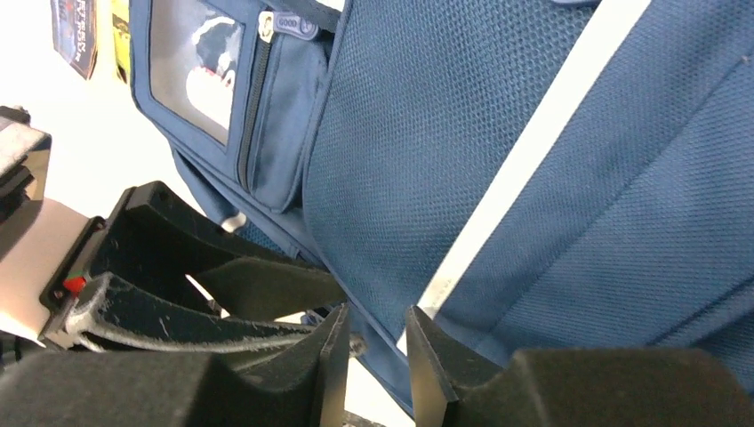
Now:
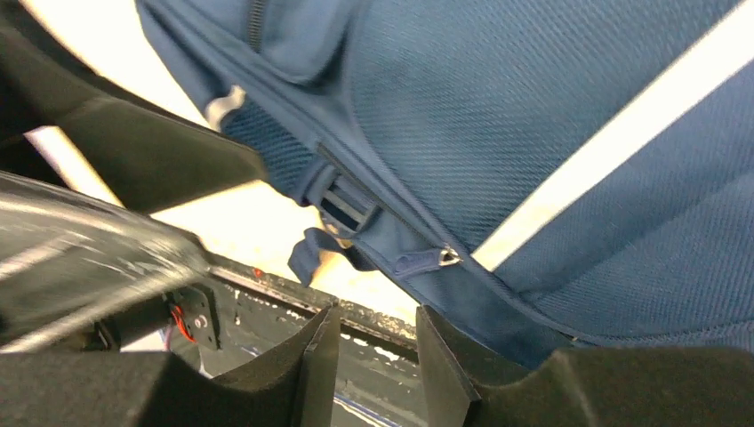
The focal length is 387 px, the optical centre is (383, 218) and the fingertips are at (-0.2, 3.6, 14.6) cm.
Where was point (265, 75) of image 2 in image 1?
[256, 205]
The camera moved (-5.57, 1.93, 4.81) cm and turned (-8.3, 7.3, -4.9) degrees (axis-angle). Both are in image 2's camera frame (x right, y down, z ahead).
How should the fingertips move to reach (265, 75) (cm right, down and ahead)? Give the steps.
In image 1: (256, 205)
Lens distortion: small
With the camera's turn undone = (256, 205) rotated by (8.3, -7.3, 4.9) degrees = (200, 132)
Disparity in x = 200 - 265 = -65 px
Pixels from centre = 200 - 383 = -183 px
Depth = (focal length * move right - pixels from centre * move ahead) / disparity = (387 * (-5.57) - (-183) * 4.81) / (-65) = (-2155.59 - (-880.23)) / (-65) = -1275.36 / (-65) = 19.6 cm
Right of the camera = (x - centre x) * depth / focal length = (265 - 383) * 19.6 / 387 = -6.0 cm
Down from the camera = (y - centre y) * depth / focal length = (75 - 218) * 19.6 / 387 = -7.2 cm
Offset = (right, down, depth) - fingertips = (-6.0, -7.2, 19.6) - (-0.2, 3.6, 14.6) = (-5.8, -10.8, 5.0) cm
Between the fingers? no
